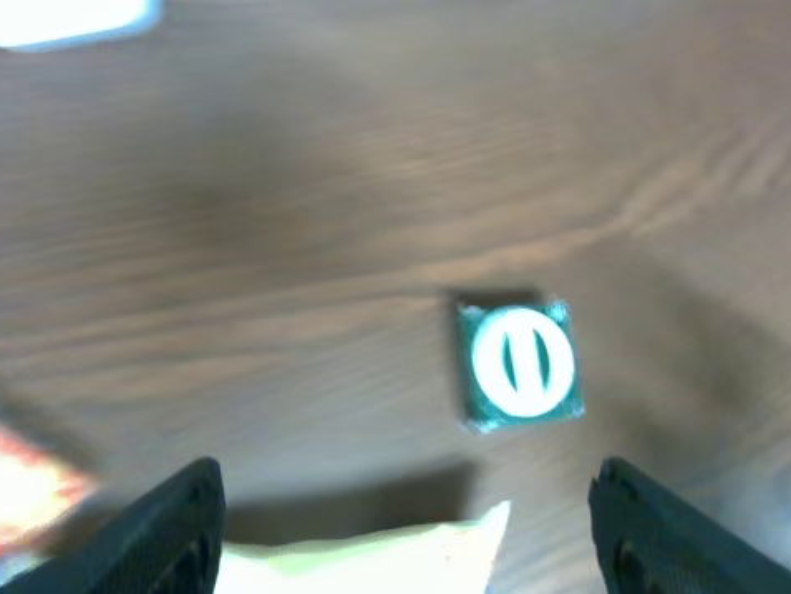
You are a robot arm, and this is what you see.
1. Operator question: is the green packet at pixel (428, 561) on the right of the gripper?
yes
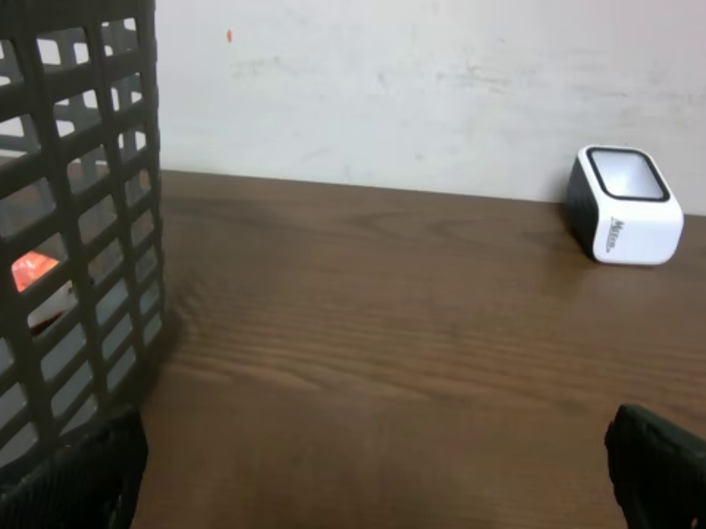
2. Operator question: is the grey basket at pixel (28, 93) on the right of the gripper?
no
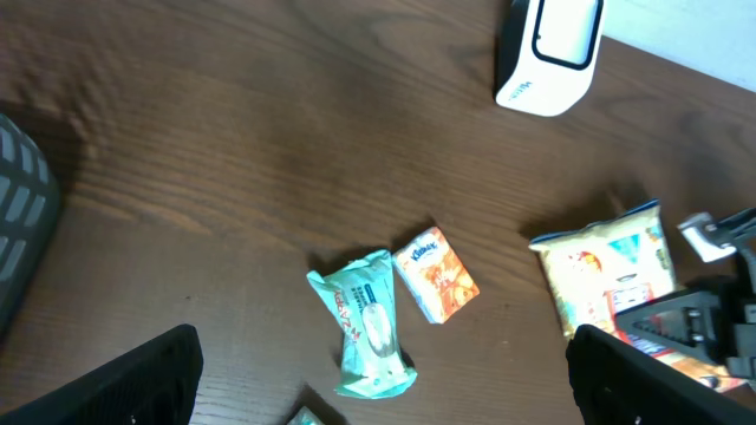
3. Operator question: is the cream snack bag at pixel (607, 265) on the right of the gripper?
yes
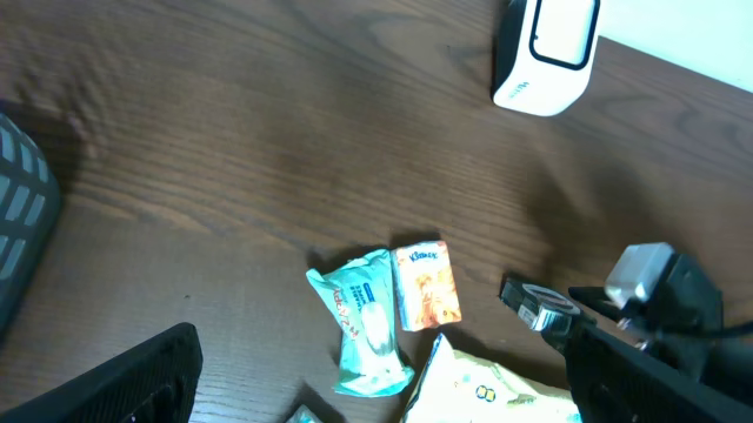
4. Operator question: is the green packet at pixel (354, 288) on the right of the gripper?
no
